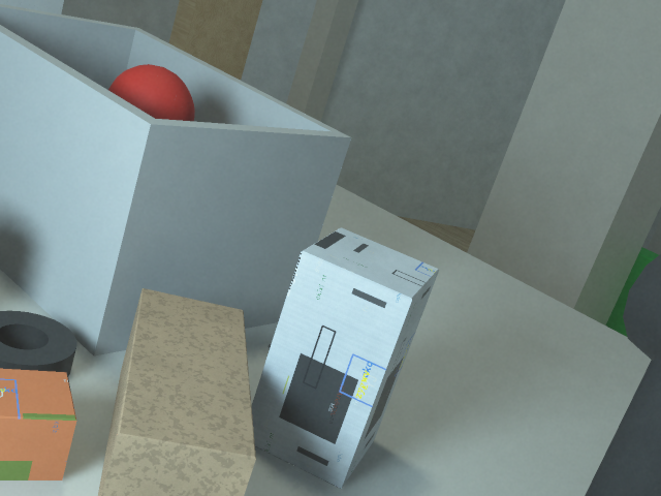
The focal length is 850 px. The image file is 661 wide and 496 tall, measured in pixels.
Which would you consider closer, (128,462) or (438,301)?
(128,462)

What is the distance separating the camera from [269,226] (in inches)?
26.11

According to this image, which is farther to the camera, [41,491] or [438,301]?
[438,301]

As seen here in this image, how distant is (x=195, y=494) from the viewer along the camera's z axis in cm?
42.8

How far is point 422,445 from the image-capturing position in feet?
2.012

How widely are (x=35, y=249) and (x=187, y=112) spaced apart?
0.153 m

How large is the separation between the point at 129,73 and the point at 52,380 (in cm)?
26.9

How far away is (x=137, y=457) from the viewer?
41.5cm

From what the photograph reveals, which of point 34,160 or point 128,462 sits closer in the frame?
point 128,462

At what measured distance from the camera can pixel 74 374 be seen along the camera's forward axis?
0.563m

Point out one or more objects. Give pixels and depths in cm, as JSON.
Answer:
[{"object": "box", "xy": [338, 352], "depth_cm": 51.3}]

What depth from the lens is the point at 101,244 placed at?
0.577 metres

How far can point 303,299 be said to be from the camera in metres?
0.513

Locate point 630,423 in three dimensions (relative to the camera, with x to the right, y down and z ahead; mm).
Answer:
(169, 98, 472)

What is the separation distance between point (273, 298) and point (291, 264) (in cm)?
3.3

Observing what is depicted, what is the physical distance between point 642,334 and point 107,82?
23.08 inches

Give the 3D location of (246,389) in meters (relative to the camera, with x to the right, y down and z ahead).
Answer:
(-0.048, 0.080, 0.483)

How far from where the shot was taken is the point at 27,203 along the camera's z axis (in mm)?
635
